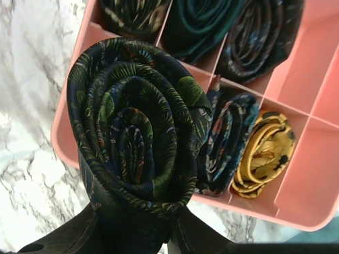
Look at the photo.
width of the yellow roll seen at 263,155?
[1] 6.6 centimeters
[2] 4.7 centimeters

2

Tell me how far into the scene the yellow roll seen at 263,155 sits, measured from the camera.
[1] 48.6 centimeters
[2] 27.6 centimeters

2

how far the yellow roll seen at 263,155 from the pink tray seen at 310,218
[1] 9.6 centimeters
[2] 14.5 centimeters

1

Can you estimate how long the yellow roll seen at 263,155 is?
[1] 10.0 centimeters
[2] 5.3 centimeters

1

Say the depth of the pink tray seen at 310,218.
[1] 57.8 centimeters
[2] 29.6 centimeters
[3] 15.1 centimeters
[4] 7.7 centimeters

2

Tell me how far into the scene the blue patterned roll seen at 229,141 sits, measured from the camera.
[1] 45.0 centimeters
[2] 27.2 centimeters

2

